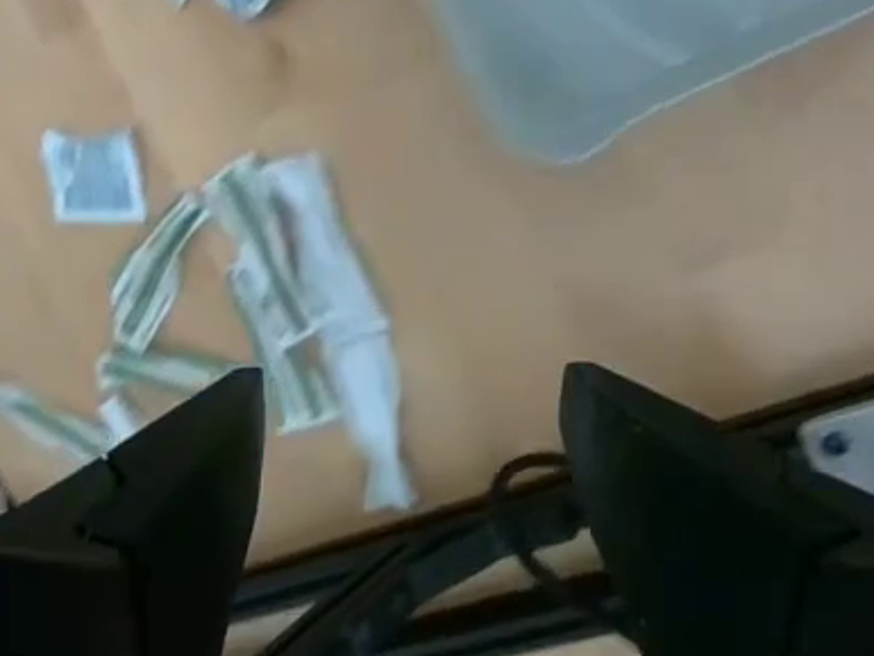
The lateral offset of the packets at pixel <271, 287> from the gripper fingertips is 42 millimeters left.
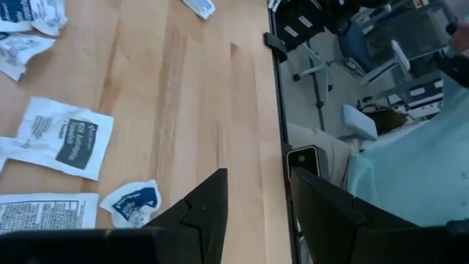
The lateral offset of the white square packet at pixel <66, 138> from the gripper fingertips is 130 millimeters left.
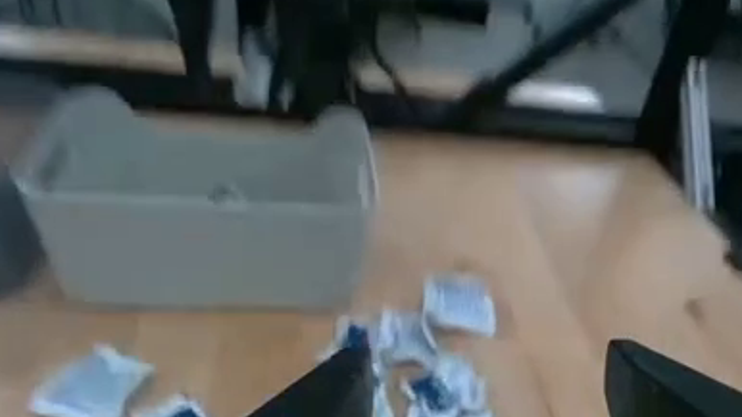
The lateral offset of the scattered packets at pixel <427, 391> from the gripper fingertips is 11 millimeters left.
